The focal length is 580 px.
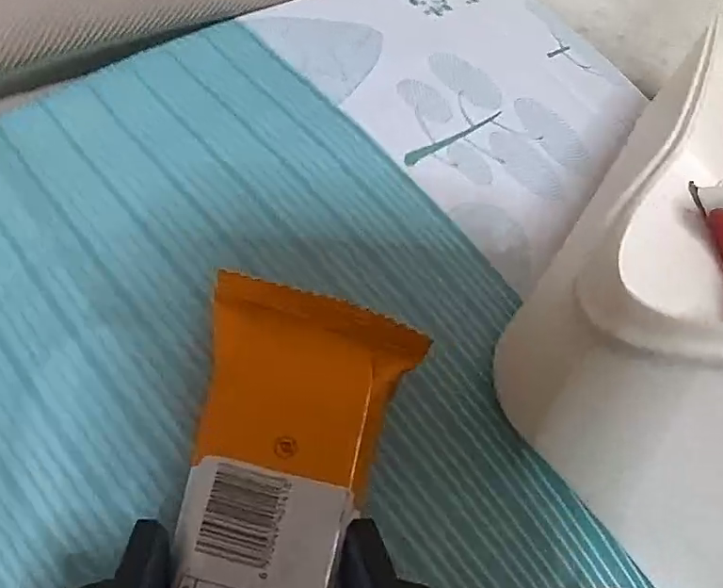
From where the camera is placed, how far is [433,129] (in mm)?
228

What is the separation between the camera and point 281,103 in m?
0.21

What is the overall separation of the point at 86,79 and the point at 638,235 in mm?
234

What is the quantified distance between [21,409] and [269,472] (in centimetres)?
6.7

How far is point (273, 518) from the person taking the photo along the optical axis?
0.11 metres

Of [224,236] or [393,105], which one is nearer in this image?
[224,236]

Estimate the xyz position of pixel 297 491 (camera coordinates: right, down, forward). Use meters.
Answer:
(-0.013, 0.042, 0.117)

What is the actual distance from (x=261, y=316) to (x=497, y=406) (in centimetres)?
8.1

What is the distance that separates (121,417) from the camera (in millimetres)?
134

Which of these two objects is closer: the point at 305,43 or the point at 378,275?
the point at 378,275

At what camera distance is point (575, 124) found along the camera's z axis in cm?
27.2

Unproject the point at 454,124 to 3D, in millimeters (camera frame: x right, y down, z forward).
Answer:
(40, -71, 234)

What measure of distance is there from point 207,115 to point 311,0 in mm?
101

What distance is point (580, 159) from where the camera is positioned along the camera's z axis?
10.10 inches

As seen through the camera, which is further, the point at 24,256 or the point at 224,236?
the point at 224,236

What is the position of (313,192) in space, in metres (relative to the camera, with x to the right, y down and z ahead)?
(-0.015, -0.034, 0.190)

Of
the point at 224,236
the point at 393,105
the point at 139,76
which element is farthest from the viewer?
the point at 393,105

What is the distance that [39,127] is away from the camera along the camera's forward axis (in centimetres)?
16.8

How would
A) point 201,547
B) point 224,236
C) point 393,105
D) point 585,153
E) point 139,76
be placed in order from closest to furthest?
point 201,547 → point 224,236 → point 139,76 → point 393,105 → point 585,153

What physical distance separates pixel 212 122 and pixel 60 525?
0.454 ft

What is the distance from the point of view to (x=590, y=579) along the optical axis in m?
0.16

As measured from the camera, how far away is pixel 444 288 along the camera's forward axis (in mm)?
189

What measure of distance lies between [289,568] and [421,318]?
0.301 ft
